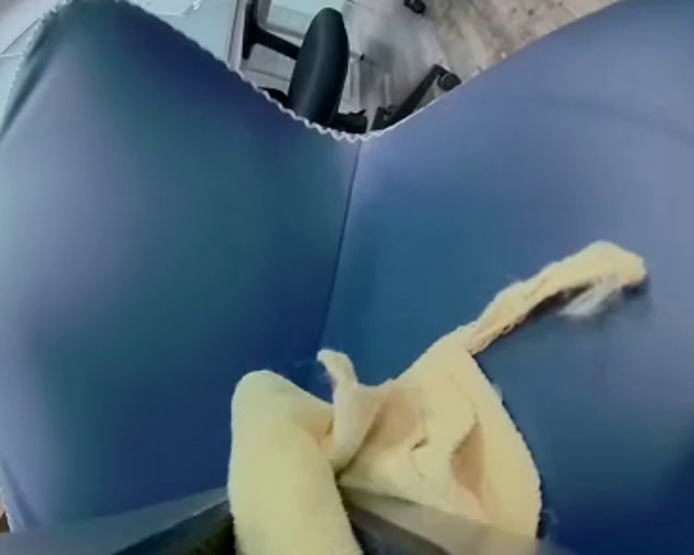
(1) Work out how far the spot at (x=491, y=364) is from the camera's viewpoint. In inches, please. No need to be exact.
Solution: It's 4 in away.
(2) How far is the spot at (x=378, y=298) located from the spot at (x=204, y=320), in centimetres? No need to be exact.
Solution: Just about 10 cm.
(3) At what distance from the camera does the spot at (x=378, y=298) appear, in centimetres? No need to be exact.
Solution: I'd say 13 cm.
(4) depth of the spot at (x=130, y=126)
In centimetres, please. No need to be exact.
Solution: About 12 cm.
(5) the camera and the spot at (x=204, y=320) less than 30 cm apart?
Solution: Yep
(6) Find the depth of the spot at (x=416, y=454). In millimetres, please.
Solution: The depth is 89 mm.
